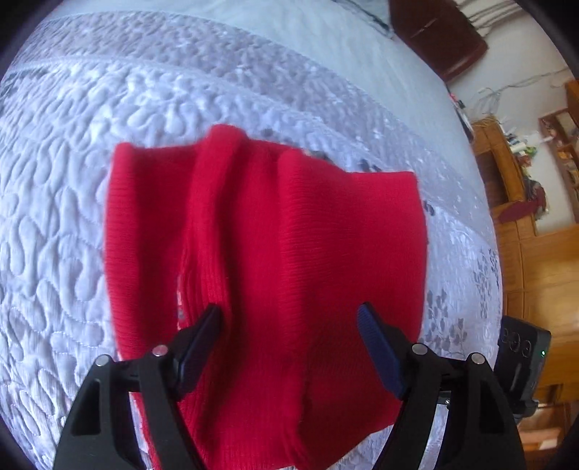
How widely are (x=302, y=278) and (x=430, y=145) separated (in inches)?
19.84

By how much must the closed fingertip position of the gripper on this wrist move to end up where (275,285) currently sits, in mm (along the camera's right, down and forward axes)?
(-8, -10, 6)

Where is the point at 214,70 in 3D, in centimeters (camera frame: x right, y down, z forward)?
(-7.9, -18.5, 16.9)

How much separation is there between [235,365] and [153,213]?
105 mm

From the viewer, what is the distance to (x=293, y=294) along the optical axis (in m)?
0.135

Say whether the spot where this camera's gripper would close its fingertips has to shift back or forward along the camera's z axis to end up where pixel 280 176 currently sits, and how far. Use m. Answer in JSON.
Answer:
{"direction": "forward", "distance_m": 0.023}

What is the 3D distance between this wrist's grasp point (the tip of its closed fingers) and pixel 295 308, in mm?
7

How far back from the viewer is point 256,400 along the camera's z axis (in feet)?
0.382

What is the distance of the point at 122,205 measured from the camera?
101 mm

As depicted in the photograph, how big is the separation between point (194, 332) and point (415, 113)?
0.624m

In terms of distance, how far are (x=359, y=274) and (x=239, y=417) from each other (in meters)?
0.136

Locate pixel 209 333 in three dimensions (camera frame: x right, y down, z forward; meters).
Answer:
(-0.038, 0.042, 0.095)

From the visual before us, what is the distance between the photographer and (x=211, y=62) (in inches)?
6.65

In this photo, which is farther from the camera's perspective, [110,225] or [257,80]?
[257,80]

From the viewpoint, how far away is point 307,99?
0.233 metres

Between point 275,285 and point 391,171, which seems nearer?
point 275,285

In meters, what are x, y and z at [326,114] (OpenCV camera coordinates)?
(0.048, -0.168, 0.245)

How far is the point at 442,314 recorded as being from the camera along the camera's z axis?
11.50 inches

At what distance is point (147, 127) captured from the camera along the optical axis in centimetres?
12.8

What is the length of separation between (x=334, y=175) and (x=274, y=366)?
6.03 inches

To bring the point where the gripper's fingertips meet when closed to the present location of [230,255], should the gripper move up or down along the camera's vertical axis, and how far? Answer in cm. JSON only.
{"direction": "up", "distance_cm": 2.9}

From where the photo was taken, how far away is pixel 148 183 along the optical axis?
11.3 centimetres

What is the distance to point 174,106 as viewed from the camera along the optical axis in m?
0.143

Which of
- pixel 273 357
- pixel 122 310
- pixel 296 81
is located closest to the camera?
pixel 122 310

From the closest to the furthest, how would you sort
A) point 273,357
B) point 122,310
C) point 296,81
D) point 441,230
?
point 122,310 → point 273,357 → point 296,81 → point 441,230

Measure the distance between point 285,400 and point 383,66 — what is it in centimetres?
71.6

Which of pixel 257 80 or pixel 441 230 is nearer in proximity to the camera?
pixel 257 80
